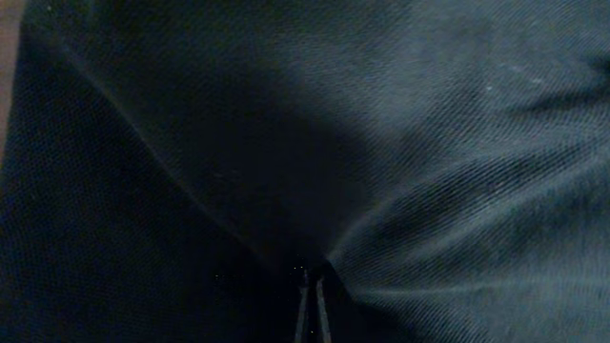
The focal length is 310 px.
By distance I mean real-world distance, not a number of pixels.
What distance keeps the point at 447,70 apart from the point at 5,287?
5.40 inches

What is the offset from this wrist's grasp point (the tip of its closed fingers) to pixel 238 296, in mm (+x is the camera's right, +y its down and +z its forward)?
(-21, 6, 2)

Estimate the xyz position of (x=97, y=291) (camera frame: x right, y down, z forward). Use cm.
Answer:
(-6.0, 3.4, 8.7)

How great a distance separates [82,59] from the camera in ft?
0.269

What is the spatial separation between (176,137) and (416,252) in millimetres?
83

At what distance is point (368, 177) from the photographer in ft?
0.320

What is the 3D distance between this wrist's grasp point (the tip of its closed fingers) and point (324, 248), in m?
0.012

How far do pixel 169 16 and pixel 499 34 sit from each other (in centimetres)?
10.0

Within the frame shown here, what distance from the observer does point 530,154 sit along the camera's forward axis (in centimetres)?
10.3

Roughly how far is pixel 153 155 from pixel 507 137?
0.372 ft

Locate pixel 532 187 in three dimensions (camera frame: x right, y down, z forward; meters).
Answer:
(0.076, 0.005, 0.104)

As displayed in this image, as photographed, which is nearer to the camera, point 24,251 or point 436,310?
point 24,251

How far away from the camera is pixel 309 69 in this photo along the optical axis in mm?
90

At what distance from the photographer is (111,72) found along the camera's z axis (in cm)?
8.4

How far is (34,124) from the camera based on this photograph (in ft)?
0.262

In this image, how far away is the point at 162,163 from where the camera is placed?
3.72 inches

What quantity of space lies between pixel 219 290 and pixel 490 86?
0.108 metres

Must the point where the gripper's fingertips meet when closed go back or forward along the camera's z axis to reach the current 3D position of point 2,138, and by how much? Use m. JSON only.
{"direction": "back", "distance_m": 0.018}

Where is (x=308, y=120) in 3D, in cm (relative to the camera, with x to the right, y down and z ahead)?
(0.0, -1.5, 9.2)

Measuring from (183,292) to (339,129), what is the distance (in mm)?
69

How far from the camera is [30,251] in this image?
0.080 metres

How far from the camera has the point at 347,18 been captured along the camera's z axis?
9.0 cm

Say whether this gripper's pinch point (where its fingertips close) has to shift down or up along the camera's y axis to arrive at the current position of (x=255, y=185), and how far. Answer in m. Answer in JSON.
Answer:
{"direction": "up", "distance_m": 0.030}
